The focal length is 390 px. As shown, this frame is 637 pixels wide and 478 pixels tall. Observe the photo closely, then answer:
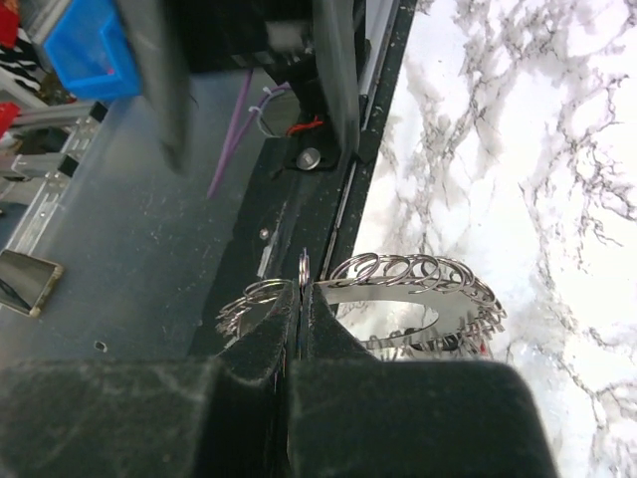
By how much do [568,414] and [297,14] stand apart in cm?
30.0

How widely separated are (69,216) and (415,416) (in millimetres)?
713

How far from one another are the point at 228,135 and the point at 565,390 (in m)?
0.472

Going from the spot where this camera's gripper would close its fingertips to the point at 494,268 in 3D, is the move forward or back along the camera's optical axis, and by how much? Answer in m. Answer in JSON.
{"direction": "forward", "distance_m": 0.177}

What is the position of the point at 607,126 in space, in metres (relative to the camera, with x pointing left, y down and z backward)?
(-0.251, -0.100, -0.339)

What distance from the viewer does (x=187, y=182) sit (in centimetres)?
53.0

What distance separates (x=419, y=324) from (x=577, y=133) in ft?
0.729

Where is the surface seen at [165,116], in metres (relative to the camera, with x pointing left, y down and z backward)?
(0.048, -0.039, -0.121)

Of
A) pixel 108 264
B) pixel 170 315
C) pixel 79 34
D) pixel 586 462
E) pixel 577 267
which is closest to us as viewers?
pixel 586 462

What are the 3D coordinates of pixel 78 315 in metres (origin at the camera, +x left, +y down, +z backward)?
(0.317, 0.097, -0.505)

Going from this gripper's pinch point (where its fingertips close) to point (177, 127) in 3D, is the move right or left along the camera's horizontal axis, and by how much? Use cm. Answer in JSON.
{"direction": "left", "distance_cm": 4.0}

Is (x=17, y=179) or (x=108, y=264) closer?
(x=108, y=264)

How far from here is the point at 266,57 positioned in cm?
18.2

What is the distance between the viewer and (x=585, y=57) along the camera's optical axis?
1.232 feet

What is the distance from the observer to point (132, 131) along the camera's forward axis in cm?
64.3

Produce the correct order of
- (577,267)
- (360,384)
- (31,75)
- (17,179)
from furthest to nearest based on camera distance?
(31,75), (17,179), (577,267), (360,384)

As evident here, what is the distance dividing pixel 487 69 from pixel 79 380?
474 mm

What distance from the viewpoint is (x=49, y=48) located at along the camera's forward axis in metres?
0.646

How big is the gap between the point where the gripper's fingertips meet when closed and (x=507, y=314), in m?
0.221

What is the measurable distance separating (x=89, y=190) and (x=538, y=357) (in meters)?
0.651

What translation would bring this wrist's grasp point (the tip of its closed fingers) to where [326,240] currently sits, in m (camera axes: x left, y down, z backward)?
(-0.012, -0.020, -0.256)

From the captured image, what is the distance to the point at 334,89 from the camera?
0.130 metres

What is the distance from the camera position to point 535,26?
414 mm

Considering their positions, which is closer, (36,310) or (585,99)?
(585,99)

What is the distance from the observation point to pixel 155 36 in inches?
4.66

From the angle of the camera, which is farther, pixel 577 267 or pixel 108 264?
pixel 108 264

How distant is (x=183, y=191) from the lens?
525 millimetres
